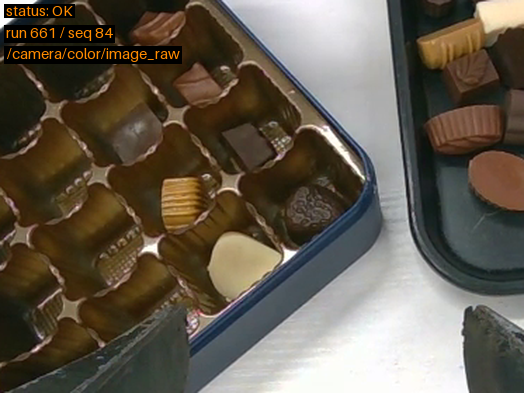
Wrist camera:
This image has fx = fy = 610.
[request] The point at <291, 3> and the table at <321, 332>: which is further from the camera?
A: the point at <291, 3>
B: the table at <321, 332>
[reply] A: the point at <291, 3>
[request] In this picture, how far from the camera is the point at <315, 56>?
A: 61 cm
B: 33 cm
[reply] B: 33 cm
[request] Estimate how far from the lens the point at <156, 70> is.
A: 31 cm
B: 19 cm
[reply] A: 31 cm
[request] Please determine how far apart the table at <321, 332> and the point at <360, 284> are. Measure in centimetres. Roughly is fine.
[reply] 3 cm
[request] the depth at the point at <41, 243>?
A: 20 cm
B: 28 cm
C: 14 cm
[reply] B: 28 cm
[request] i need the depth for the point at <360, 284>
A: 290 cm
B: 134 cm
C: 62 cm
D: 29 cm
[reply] D: 29 cm
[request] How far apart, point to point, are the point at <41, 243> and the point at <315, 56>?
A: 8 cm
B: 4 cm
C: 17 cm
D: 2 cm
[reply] C: 17 cm
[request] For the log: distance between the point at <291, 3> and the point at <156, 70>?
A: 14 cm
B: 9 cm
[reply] B: 9 cm
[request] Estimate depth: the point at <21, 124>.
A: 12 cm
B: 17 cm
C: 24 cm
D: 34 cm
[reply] D: 34 cm
